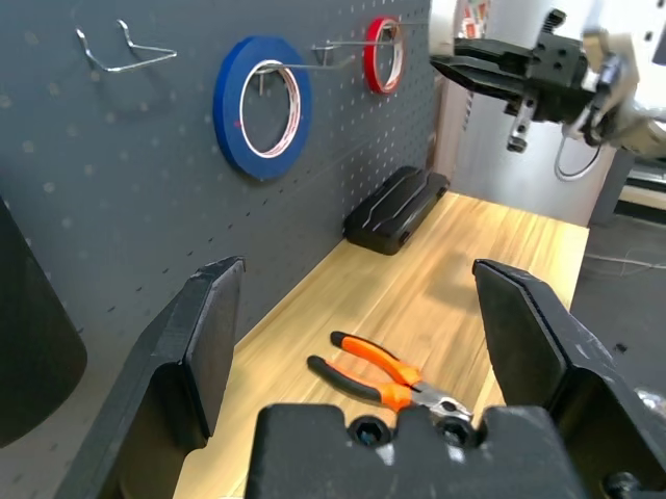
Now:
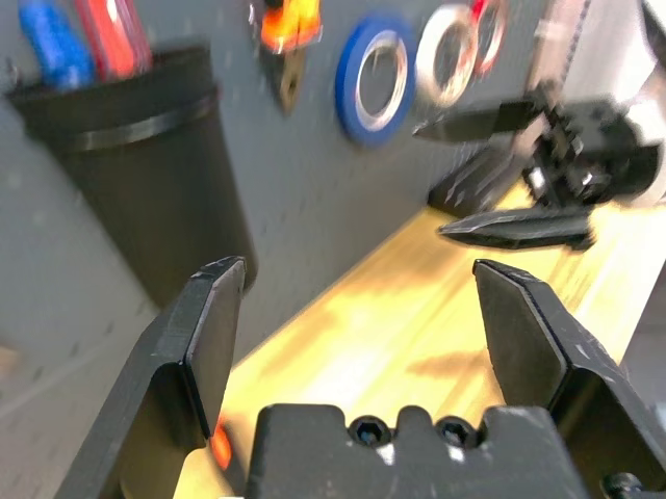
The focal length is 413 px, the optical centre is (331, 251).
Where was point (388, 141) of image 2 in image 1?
[289, 170]
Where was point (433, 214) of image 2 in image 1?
[350, 242]
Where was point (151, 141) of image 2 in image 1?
out of view
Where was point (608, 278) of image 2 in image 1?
hidden
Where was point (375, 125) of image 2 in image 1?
[269, 154]
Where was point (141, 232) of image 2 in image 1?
out of view
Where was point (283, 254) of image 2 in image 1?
hidden
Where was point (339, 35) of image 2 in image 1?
[212, 58]
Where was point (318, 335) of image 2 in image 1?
[229, 396]
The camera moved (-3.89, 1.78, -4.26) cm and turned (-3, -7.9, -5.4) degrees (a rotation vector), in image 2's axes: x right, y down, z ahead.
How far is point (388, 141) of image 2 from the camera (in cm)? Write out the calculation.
In image 1: (289, 170)
Lens distortion: small
Corrected for the turn = (289, 170) rotated by (3, 7.9, 5.4) degrees = (355, 147)
Shift in x = 355 - 388 = -33 px
Pixels from centre = 355 - 331 = 24 px
Depth = (focal length * move right - pixels from centre * move ahead) / shift = (413 * (-3.89) - 24 * (-4.26)) / (-33) = (-1606.57 - (-102.24)) / (-33) = -1504.33 / (-33) = 45.6 cm
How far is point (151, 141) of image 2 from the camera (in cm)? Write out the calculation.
In image 1: out of view, so can't triangulate
Estimated depth ≈ 16.0 cm
